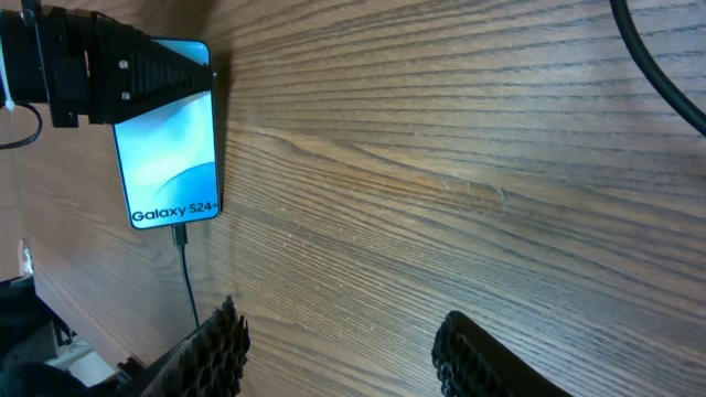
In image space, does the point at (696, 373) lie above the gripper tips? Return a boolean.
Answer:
False.
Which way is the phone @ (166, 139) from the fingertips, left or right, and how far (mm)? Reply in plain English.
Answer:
Lining my fingers up with the phone @ (166, 139) takes a sideways move of 154 mm left.
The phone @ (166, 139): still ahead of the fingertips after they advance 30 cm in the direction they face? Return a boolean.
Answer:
false
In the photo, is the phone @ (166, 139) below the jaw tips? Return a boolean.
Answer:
False.
